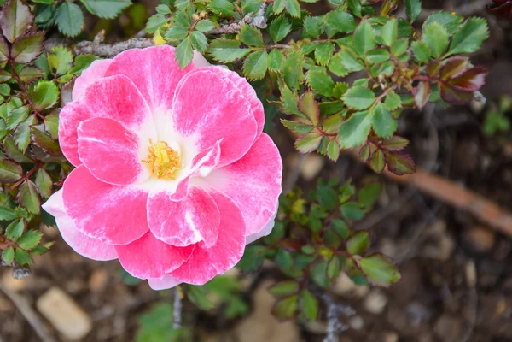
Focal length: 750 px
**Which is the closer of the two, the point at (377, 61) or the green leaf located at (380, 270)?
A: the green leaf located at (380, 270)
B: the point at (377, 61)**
B

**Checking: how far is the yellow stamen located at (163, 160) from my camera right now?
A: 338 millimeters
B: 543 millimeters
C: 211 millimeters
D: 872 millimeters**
C

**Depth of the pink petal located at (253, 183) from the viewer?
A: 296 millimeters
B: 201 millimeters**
B

